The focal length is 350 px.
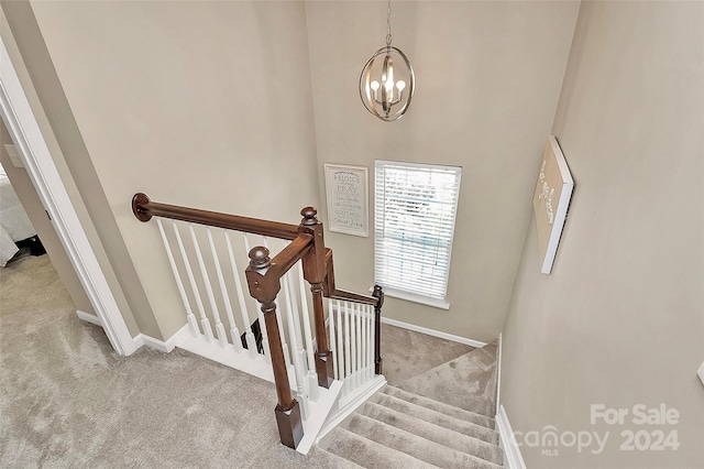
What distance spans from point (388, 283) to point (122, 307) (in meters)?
2.85

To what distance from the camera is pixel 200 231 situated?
2355mm

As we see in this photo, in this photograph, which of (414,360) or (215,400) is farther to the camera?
(414,360)

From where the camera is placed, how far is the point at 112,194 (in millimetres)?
1746

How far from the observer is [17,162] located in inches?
72.9

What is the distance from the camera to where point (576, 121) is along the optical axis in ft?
6.66

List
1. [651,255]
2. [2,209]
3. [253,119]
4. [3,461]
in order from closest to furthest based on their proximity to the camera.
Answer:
1. [651,255]
2. [3,461]
3. [253,119]
4. [2,209]

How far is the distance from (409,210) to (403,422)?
2.01 m

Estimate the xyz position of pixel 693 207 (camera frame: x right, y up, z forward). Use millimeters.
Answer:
(802, 63, 829)

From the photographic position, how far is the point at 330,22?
317 cm

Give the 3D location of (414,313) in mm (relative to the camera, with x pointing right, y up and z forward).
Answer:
(768, -972, 4367)

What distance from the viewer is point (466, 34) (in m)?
2.81

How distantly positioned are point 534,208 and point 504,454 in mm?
1846

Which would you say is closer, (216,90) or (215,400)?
(215,400)

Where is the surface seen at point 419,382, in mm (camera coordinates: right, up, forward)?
(707, -1545, 3689)

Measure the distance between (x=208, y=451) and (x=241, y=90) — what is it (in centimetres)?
227

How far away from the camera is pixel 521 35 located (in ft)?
8.77

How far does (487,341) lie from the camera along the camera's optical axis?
410 centimetres

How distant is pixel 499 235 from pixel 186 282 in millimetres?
2787

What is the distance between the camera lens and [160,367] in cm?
207

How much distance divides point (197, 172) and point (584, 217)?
217 cm

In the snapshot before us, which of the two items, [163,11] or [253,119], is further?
[253,119]

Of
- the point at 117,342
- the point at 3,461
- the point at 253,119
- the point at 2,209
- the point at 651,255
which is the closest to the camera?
the point at 651,255
